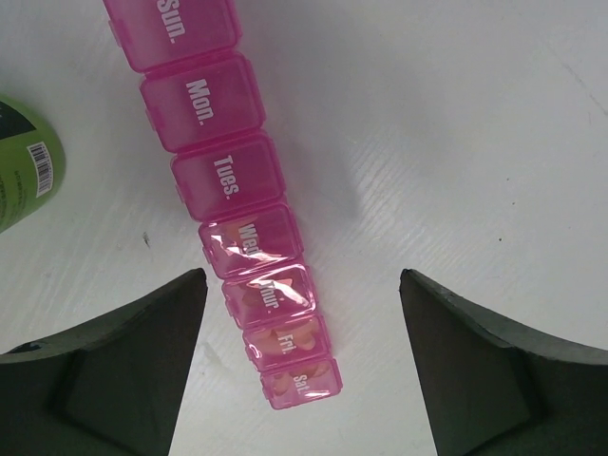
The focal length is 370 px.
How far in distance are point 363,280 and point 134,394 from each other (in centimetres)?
12.6

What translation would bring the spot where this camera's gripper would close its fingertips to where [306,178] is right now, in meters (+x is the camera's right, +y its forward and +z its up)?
(0.005, 0.018, 0.043)

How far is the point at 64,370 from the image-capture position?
2.55 inches

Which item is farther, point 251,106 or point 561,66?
point 561,66

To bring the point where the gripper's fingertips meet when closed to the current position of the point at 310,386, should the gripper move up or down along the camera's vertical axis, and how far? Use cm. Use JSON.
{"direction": "down", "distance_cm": 5.8}

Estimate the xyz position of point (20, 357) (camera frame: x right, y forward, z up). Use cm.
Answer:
(-4.8, 6.5, -2.1)

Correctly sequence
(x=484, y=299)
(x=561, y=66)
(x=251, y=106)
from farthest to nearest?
(x=484, y=299) > (x=561, y=66) > (x=251, y=106)

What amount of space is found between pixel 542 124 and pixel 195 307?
0.554ft

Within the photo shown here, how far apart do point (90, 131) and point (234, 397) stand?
160 mm

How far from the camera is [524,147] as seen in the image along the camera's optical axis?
0.169m

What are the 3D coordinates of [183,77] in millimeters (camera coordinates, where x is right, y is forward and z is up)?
(-39, 126, 54)

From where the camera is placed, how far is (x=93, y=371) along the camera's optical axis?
73mm

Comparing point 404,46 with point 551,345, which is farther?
point 404,46

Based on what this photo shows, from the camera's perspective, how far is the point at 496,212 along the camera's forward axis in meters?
0.182

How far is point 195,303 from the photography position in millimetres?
138

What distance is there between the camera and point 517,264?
0.196 metres

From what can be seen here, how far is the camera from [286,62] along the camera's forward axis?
0.146 meters

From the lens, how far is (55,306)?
18.4 cm

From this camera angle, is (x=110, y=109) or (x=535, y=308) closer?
(x=110, y=109)

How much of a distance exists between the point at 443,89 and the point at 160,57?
0.366 ft

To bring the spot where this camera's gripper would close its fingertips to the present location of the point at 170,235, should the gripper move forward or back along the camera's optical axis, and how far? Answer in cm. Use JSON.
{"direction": "forward", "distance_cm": 2.4}

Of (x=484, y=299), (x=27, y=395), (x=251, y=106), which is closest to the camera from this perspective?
(x=27, y=395)

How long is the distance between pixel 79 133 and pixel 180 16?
68 mm

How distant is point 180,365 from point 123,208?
8.1 centimetres

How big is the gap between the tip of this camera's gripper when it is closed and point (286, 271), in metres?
0.013

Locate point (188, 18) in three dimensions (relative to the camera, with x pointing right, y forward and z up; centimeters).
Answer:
(-3.6, 12.0, 7.1)

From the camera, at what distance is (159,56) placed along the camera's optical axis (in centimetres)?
12.3
